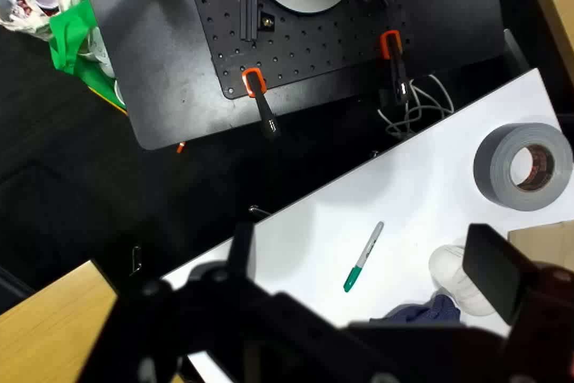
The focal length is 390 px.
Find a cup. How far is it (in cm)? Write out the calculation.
Position in the image: (454, 273)
Opposite edges: (440, 246), (473, 315)
Apparent size = √((473 - 440)² + (315 - 246)²) = 76 px
Actual size ≈ 11.9 cm
Depth = focal length × actual size / apparent size = 390 × 11.9 / 76 = 61.1 cm
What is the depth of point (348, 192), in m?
0.652
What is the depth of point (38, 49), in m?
1.203
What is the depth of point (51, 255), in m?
1.331
